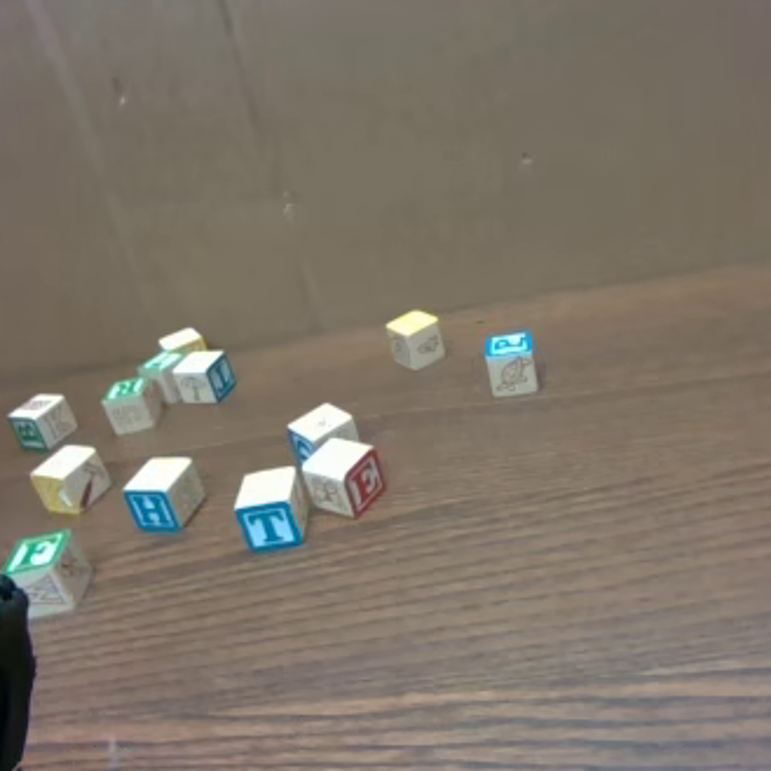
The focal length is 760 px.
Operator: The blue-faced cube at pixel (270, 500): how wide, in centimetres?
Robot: 3.5
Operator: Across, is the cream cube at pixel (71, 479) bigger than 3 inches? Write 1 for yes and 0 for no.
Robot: 0
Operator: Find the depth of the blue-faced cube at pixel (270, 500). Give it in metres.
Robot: 0.394
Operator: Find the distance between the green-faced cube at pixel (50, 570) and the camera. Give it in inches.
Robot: 15.1
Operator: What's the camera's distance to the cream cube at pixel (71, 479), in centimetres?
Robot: 46.9
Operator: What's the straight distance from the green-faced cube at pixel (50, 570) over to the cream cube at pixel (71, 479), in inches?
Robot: 3.8
